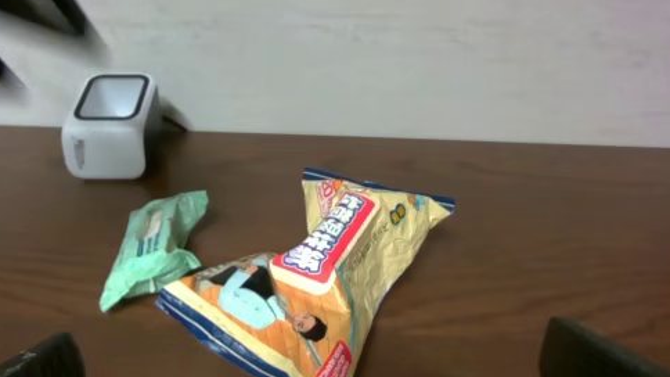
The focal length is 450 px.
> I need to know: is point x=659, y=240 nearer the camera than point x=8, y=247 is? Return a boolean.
false
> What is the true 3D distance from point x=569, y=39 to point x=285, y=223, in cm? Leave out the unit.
41
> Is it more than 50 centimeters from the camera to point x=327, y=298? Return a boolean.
false
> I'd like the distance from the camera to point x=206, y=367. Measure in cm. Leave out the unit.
28
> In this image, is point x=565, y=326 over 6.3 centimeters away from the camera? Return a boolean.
true
